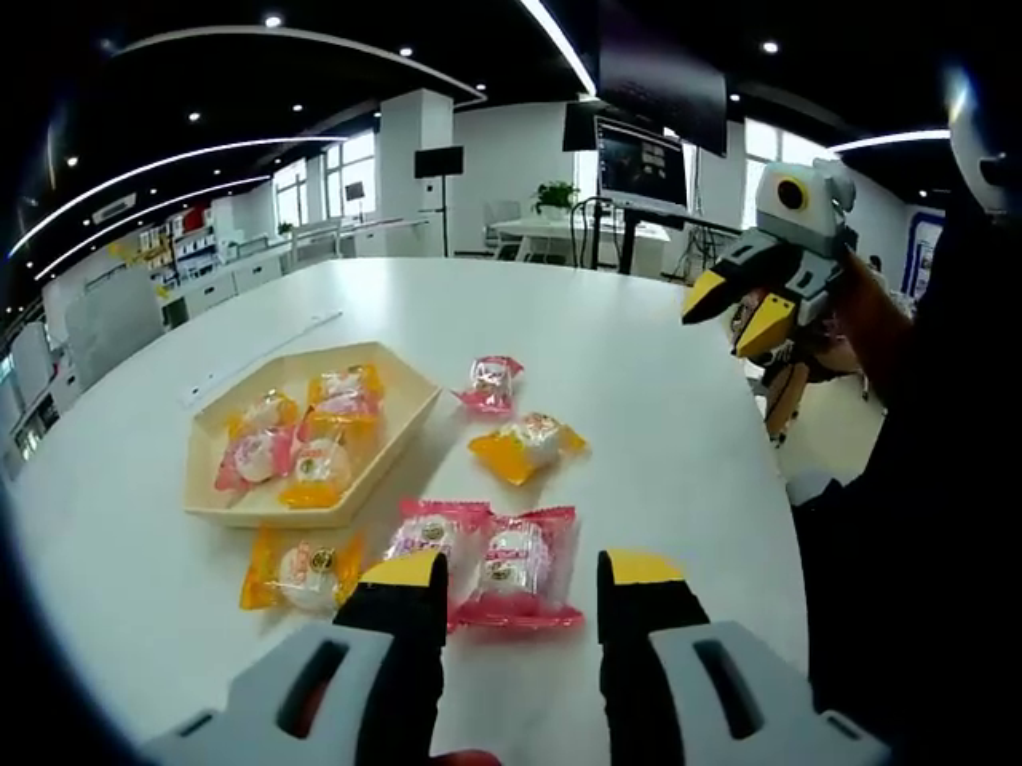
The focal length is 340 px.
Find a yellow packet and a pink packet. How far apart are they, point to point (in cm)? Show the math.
Yellow packet: pixel (530, 442), depth ≈ 19.8 cm
Pink packet: pixel (522, 583), depth ≈ 12.3 cm
Offset across the image ≈ 4.9 cm
Depth offset = 19.8 − 12.3 = 7.5 cm
Straight-line distance = √(offset across the image² + depth offset²) = √(4.9² + 7.5²) = 9.0 cm
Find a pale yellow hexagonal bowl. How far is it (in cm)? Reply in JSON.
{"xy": [409, 398], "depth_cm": 24.5}
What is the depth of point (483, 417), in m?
0.252
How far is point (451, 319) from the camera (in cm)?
42.9
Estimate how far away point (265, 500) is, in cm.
15.3
